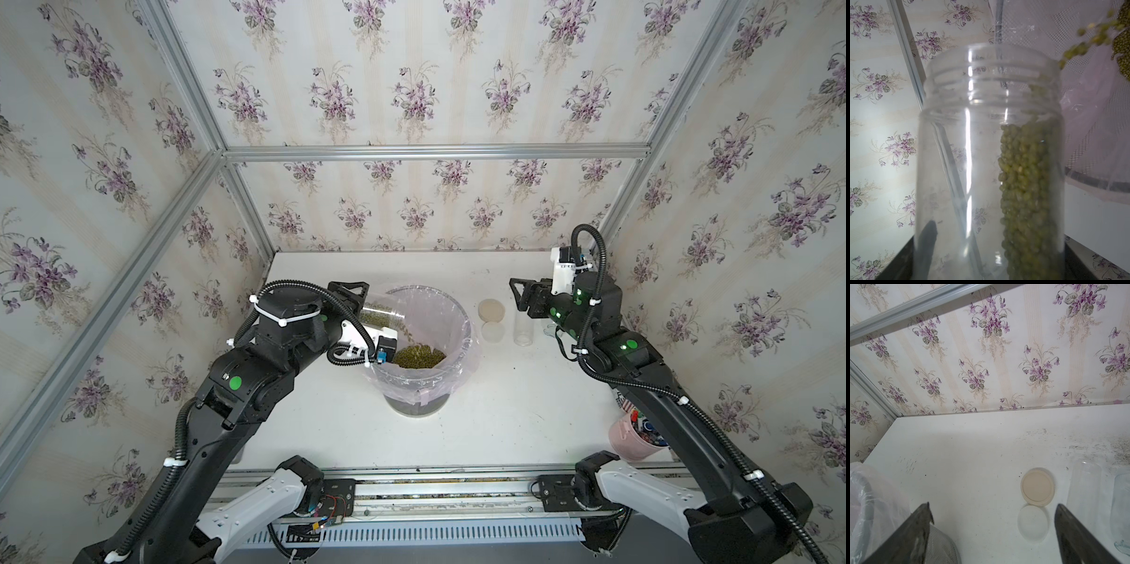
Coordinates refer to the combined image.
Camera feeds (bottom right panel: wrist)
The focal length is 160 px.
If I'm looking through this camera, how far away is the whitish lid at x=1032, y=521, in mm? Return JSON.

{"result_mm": 356}

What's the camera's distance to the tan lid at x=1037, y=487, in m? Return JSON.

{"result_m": 0.395}

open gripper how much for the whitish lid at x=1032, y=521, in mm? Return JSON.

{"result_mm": 66}

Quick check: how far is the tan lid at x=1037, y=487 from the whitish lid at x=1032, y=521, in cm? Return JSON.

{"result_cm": 7.2}

